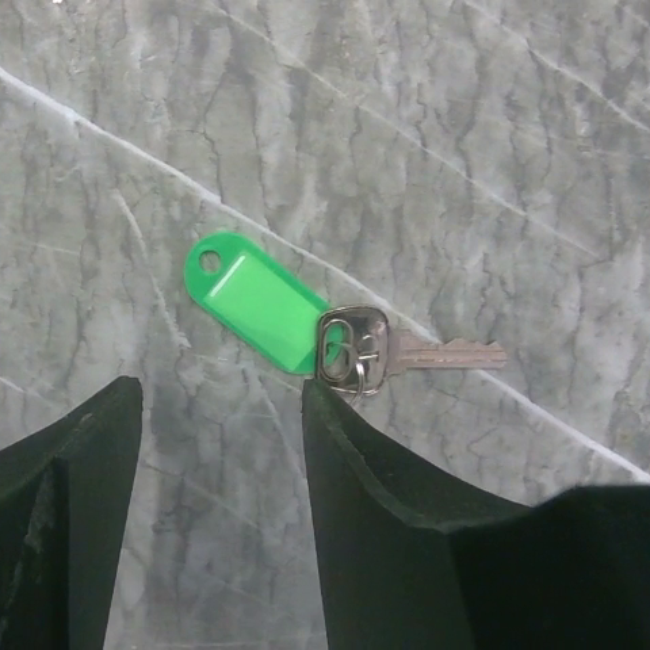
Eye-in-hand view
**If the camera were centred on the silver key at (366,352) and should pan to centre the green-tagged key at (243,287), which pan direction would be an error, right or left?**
Right.

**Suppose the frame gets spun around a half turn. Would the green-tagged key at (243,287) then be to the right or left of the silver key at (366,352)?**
Right.

